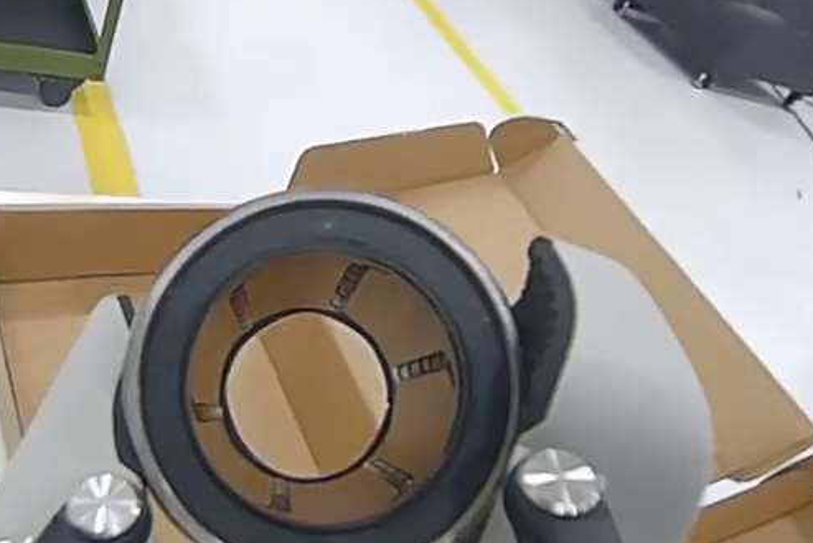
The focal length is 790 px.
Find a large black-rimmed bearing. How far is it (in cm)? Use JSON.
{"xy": [376, 266], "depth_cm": 10.2}
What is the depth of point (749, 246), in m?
2.422
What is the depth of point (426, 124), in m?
2.147
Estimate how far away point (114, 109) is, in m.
1.723
